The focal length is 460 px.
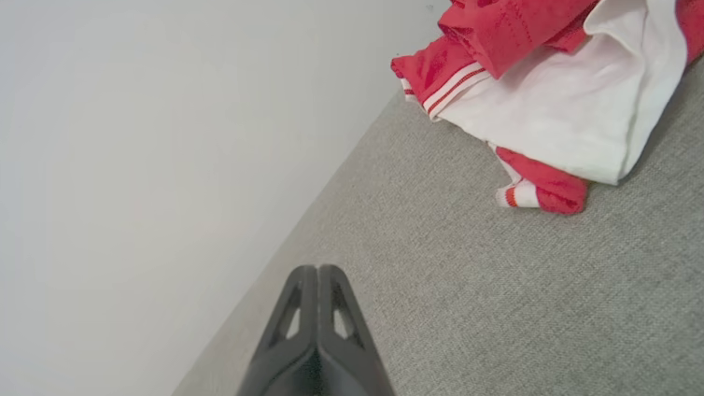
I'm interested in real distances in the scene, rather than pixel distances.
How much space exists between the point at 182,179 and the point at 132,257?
0.147m

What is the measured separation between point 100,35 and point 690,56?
548 millimetres

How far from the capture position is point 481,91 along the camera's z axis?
0.255m

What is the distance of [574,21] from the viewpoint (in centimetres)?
20.8

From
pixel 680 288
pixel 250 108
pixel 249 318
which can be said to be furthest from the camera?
pixel 250 108

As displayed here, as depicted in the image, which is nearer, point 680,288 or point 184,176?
point 680,288

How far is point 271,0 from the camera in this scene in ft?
1.768

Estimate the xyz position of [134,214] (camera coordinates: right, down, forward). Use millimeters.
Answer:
(-302, 23, 619)

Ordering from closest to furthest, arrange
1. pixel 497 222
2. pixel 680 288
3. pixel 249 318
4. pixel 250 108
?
1. pixel 680 288
2. pixel 497 222
3. pixel 249 318
4. pixel 250 108

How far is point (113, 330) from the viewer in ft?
2.190

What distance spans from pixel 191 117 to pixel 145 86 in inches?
2.62

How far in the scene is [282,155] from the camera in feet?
2.054

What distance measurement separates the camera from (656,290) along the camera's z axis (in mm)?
159

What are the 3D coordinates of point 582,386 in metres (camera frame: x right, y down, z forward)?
(0.078, 0.064, 0.163)

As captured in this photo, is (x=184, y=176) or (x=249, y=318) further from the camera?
(x=184, y=176)

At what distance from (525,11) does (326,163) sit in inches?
17.97

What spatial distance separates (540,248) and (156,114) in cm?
50.7

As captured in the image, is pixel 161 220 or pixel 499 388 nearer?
pixel 499 388

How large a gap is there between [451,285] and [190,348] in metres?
0.636

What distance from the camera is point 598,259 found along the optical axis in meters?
0.179

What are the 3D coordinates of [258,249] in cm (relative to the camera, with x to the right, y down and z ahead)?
(-14.1, 7.9, 68.5)

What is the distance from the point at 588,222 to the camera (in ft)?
0.619

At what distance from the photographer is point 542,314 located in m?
0.186
